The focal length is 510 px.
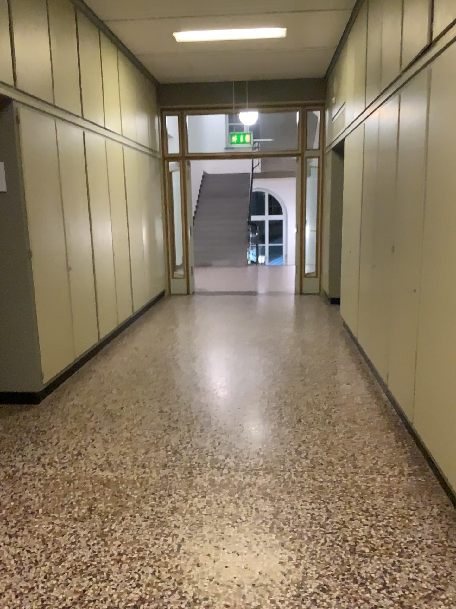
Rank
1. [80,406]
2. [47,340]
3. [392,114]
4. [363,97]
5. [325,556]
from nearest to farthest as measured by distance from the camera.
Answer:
1. [325,556]
2. [392,114]
3. [80,406]
4. [47,340]
5. [363,97]

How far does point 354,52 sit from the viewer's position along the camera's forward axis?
4863 millimetres

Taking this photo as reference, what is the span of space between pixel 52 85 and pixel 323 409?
3.30 meters

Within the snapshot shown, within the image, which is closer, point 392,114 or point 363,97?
point 392,114

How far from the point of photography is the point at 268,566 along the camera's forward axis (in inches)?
82.3

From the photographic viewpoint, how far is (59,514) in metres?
2.46

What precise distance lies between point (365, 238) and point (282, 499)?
2.54 meters

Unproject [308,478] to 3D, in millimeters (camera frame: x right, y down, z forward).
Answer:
(442, 975, 2742)

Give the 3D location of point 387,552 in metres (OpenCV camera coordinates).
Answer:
(0.68, 1.08, 2.15)

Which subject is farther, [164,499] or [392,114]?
[392,114]

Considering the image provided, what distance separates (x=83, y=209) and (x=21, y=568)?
10.8ft

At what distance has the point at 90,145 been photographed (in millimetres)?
4906

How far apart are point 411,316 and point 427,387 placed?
456mm

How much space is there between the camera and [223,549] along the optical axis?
7.18ft

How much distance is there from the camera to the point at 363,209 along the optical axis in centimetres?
449

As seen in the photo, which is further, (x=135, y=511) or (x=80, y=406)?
(x=80, y=406)

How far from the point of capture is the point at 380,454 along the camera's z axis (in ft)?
9.74

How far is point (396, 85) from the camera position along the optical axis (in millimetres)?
3209

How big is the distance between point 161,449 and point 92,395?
1.13 m

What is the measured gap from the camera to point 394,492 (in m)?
2.58

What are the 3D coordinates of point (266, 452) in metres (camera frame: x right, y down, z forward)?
(0.23, 0.92, 3.04)

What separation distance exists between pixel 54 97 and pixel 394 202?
2.81 meters

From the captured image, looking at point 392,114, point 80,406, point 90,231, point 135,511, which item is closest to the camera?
point 135,511
